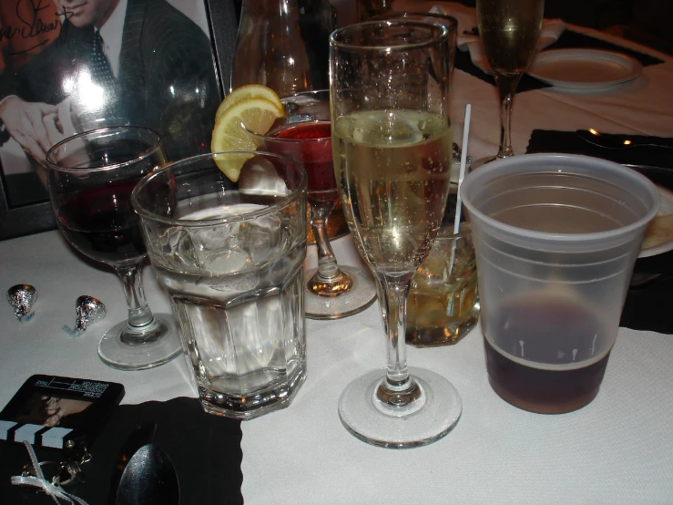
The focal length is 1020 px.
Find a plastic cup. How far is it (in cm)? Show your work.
Pixel: (554, 271)
Edge pixels: (539, 411), (565, 156)
Apparent span = √((565 − 539)² + (411 − 156)²) = 256 px
Actual span ≈ 12.5 cm
Depth = focal length × actual span / apparent span = 1020 × 12.5 / 256 = 49.8 cm
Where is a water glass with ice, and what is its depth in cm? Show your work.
Pixel: (231, 276)
Edge pixels: (208, 154), (259, 415)
Apparent span = √((259 − 208)² + (415 − 154)²) = 266 px
Actual span ≈ 13.8 cm
Depth = focal length × actual span / apparent span = 1020 × 13.8 / 266 = 52.9 cm
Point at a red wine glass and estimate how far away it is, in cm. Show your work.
Pixel: (112, 231)
Edge pixels: (90, 132), (145, 367)
Apparent span = √((145 − 90)² + (367 − 132)²) = 241 px
Actual span ≈ 13.3 cm
Depth = focal length × actual span / apparent span = 1020 × 13.3 / 241 = 56.3 cm
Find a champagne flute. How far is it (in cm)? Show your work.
Pixel: (395, 205)
Edge pixels: (388, 23), (399, 446)
Apparent span = √((399 − 388)² + (446 − 23)²) = 423 px
Actual span ≈ 19.7 cm
Depth = focal length × actual span / apparent span = 1020 × 19.7 / 423 = 47.5 cm
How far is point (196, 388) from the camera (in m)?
0.55
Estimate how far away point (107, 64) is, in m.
0.69
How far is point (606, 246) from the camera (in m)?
0.45
